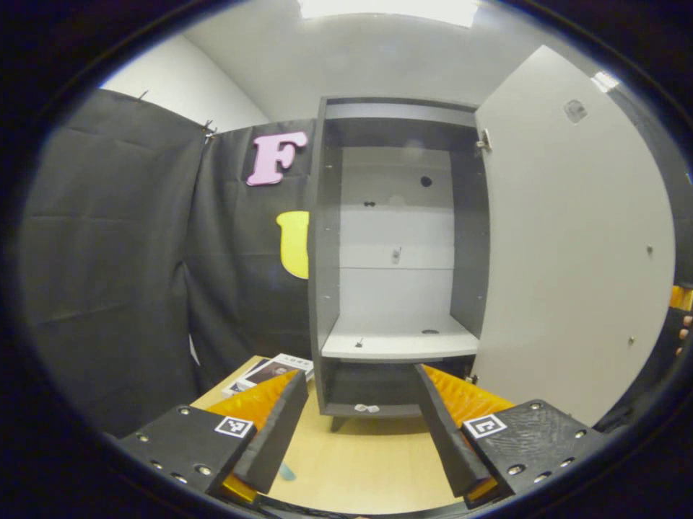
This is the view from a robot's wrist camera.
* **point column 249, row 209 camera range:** 970 millimeters
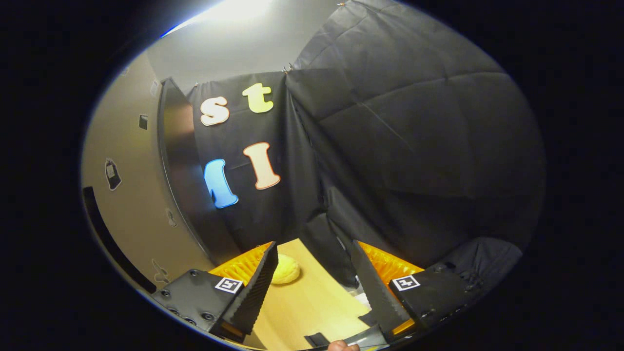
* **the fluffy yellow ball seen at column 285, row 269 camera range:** 509 millimeters
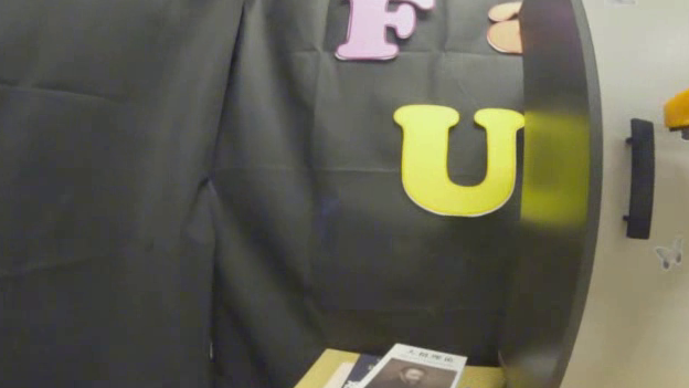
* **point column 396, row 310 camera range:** 852 millimeters
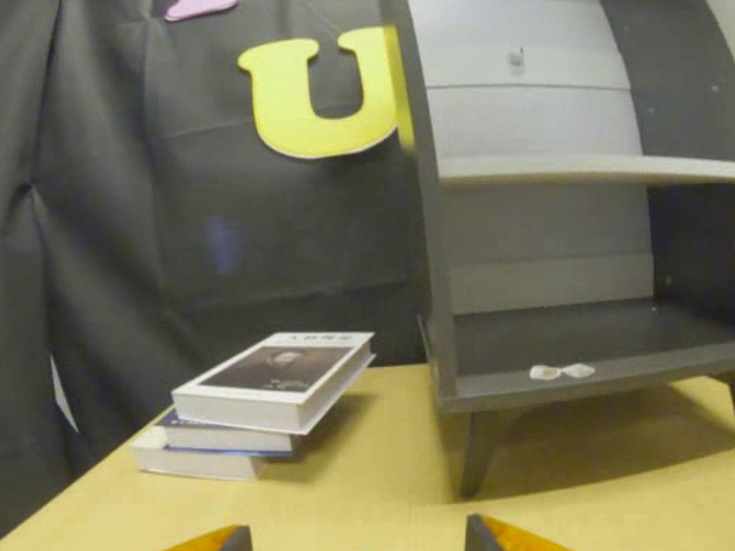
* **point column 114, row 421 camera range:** 841 millimeters
